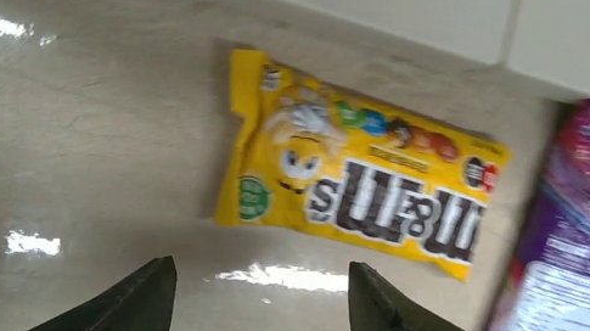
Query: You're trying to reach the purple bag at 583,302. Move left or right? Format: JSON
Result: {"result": "right"}
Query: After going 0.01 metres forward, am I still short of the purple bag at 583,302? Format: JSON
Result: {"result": true}
